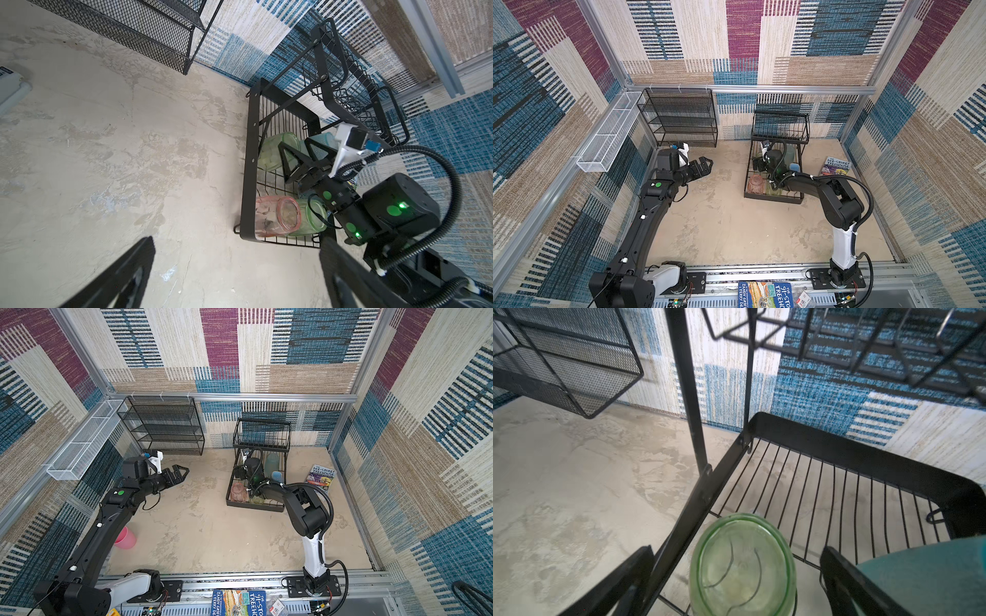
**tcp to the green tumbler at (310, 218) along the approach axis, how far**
20.2 centimetres

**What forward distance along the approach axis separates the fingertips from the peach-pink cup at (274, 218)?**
17.2 centimetres

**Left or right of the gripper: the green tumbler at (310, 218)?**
right

